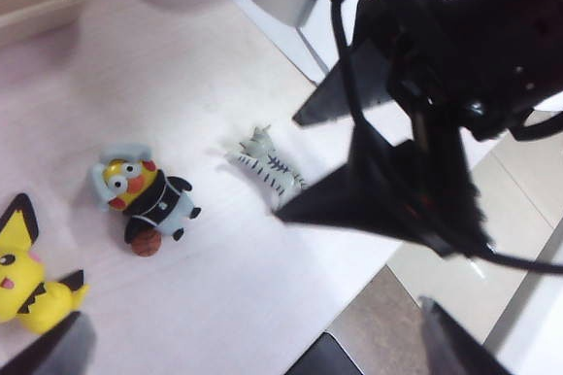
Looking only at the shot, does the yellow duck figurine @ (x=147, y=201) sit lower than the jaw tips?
No.
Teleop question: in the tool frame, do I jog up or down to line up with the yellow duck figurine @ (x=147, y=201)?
Move the gripper down.
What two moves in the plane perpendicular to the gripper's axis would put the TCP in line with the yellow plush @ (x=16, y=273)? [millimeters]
The gripper should go 118 mm to the left and 70 mm down.
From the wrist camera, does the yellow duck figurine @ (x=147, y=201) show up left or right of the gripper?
Left, judging by the image.
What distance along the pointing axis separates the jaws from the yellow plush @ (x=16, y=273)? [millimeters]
It's 81 mm.
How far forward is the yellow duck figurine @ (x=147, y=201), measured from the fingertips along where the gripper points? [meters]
0.127 m more.
